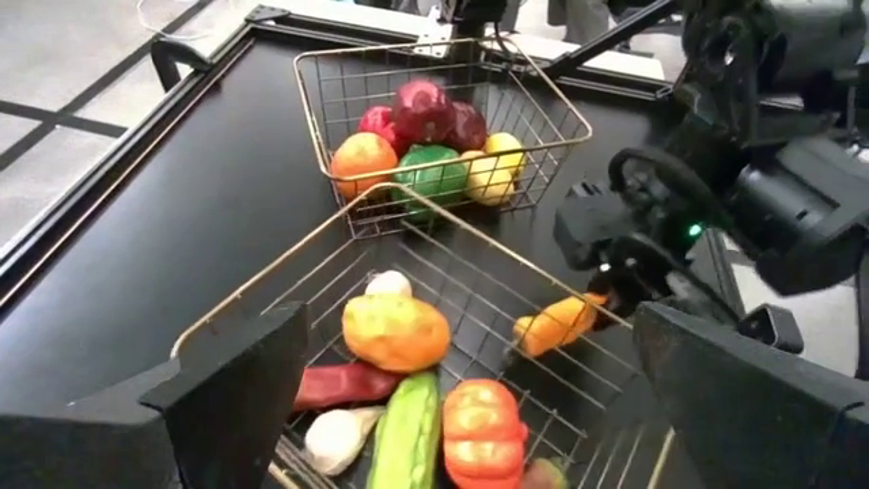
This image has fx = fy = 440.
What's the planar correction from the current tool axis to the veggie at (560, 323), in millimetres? 96mm right; 137mm down
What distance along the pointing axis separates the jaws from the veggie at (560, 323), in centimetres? 24.1cm
